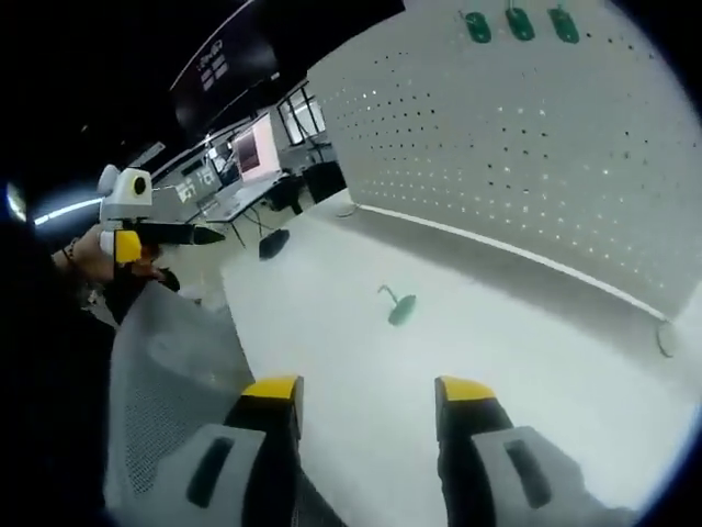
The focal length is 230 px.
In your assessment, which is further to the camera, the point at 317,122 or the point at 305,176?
the point at 317,122

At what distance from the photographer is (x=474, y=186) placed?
0.29m

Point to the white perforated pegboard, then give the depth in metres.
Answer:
(527, 143), 0.187 metres

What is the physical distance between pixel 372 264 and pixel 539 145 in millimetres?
298

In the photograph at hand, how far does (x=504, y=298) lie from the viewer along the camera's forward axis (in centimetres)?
24.5

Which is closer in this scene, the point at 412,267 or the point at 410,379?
the point at 410,379

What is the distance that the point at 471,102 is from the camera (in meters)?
0.21

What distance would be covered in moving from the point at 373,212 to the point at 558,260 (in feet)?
1.31

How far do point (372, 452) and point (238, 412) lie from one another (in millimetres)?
150

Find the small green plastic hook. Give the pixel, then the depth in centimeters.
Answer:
(398,309), 28.3 centimeters

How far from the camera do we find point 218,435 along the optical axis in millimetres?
50

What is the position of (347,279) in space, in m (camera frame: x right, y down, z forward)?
(-0.029, 0.015, 0.363)

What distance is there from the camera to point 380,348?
0.25 metres

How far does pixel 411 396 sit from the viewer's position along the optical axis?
19.4cm

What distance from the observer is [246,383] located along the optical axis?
263 mm

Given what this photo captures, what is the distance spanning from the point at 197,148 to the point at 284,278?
6857 mm

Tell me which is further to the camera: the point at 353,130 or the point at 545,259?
the point at 353,130

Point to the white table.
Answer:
(570,362)

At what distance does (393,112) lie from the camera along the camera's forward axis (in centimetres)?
30.4

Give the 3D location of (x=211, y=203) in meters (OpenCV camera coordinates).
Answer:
(-3.915, -1.670, 4.755)
